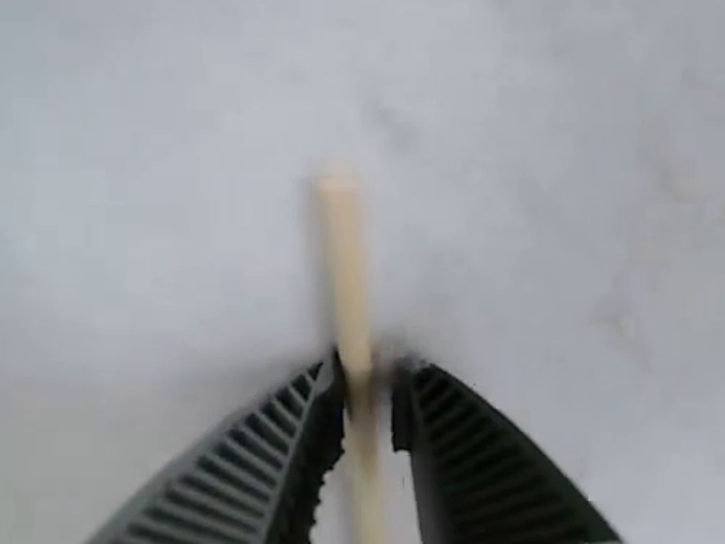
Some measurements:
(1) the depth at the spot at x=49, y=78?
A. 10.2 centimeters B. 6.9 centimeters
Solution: A. 10.2 centimeters
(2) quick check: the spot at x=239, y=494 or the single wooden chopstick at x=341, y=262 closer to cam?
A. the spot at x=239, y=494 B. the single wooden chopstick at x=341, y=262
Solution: A. the spot at x=239, y=494
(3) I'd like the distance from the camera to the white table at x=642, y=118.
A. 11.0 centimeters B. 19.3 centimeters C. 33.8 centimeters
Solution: A. 11.0 centimeters
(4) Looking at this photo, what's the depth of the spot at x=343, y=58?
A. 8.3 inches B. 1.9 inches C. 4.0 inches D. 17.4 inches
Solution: C. 4.0 inches
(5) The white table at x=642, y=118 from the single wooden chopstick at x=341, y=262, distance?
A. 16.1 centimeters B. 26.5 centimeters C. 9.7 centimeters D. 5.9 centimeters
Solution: D. 5.9 centimeters
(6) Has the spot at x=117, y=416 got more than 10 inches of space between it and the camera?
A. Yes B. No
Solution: B. No
